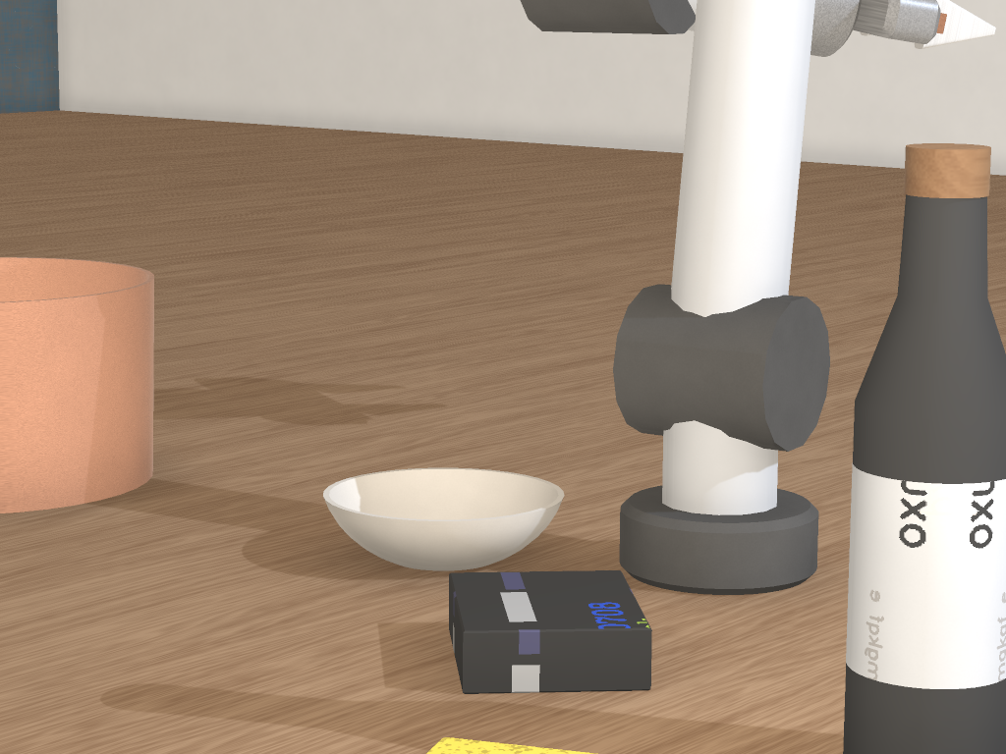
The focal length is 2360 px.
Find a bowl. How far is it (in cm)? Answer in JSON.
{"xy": [443, 503], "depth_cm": 122.9}
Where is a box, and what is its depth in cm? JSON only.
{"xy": [548, 632], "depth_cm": 96.2}
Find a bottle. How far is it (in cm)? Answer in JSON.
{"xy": [931, 486], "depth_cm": 83.0}
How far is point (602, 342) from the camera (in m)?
1.860
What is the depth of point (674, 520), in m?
1.118
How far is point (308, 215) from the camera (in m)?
2.770
